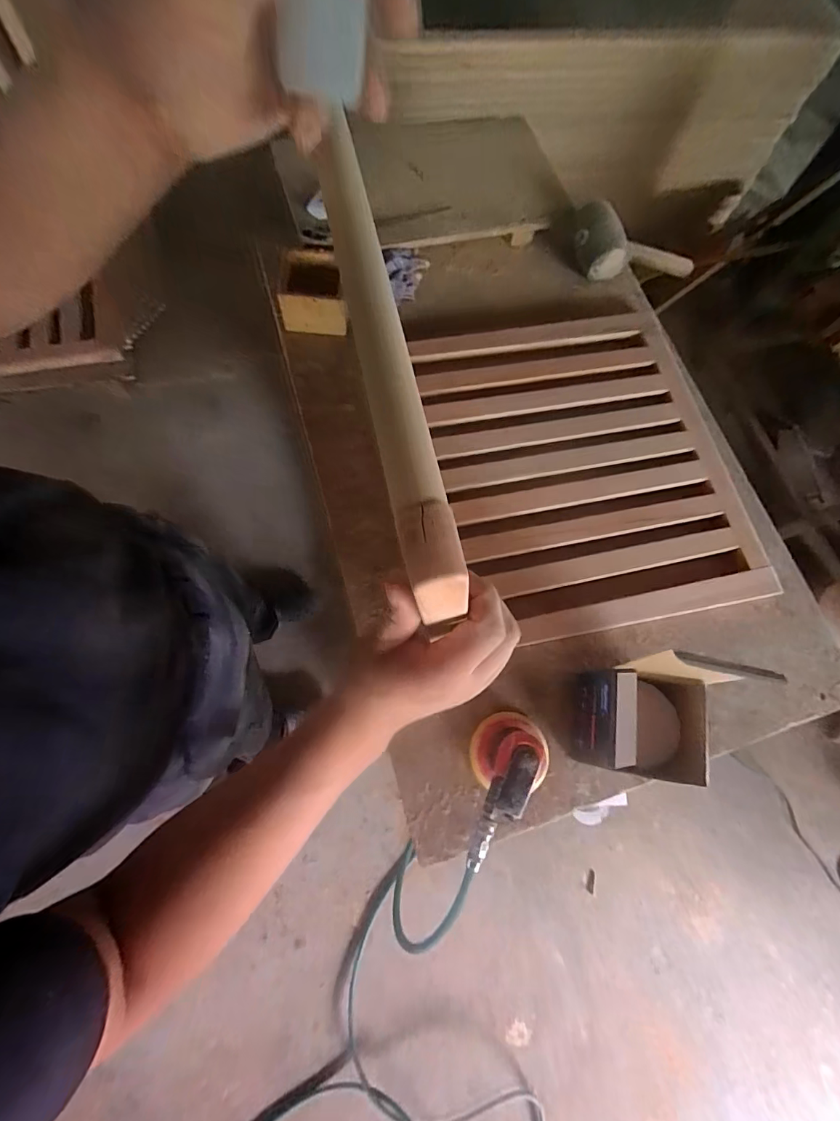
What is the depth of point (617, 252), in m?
0.952
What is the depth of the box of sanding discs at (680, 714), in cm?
59.6
